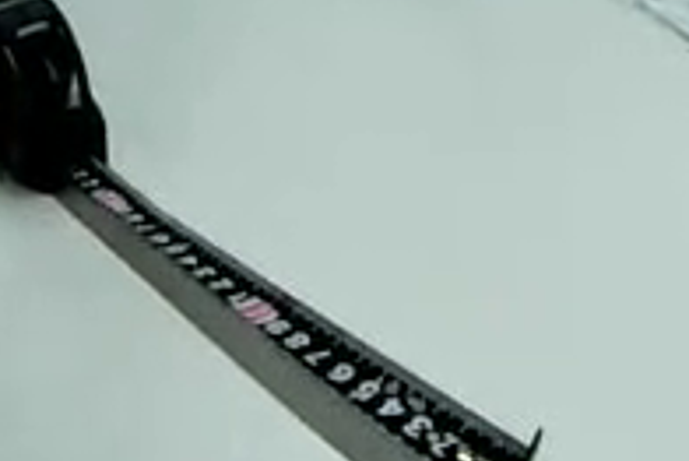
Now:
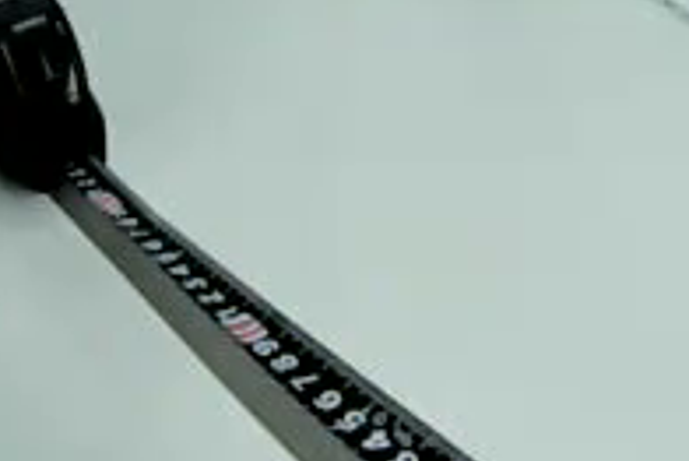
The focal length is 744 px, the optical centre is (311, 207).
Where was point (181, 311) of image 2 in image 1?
[191, 298]
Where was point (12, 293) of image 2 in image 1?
[22, 288]
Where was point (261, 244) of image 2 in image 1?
[265, 235]
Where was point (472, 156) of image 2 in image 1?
[462, 150]
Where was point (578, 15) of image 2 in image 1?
[555, 19]
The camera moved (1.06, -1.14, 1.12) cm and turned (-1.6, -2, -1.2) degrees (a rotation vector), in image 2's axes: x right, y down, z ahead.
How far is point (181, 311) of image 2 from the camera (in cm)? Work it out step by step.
In image 1: (191, 298)
Lens distortion: small
With the camera's turn undone = (191, 298) rotated by (1.6, 2, 1.2) degrees = (216, 274)
Disparity in y = 274 - 311 = -37 px
Pixels from centre = 274 - 207 = 67 px
Depth = (focal length × move down - pixels from centre × move ahead) / disparity = (744 × (-1.14) - 67 × 1.12) / (-37) = (-848.16 - 75.04) / (-37) = -923.2 / (-37) = 25.0 cm
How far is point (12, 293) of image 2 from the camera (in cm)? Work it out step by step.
In image 1: (22, 288)
Lens distortion: too large to triangulate
Depth by eye ≈ 26.2 cm
